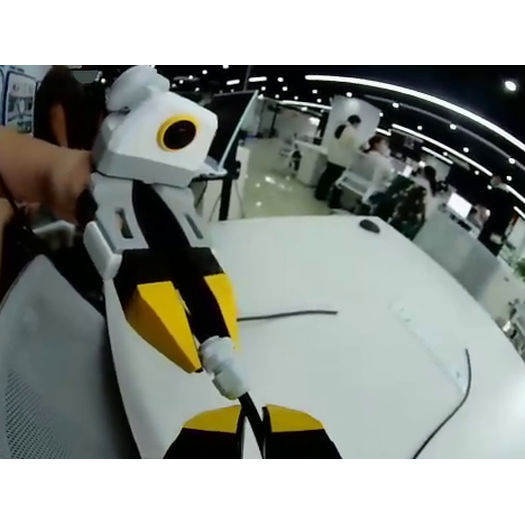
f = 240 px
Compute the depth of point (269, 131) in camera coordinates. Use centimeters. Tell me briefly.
The depth is 516.0 centimetres.
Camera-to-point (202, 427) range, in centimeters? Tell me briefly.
That's 7.0 centimetres.
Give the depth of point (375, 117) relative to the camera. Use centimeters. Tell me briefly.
468.6 centimetres, roughly.
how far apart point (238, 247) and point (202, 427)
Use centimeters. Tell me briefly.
About 52.0 centimetres, straight-line.
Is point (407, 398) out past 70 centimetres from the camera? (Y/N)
N
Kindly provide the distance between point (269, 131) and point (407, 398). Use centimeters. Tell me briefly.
Somewhere around 592.3 centimetres.
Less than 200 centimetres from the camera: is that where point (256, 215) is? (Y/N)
N
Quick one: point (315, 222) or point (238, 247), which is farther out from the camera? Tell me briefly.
It's point (315, 222).
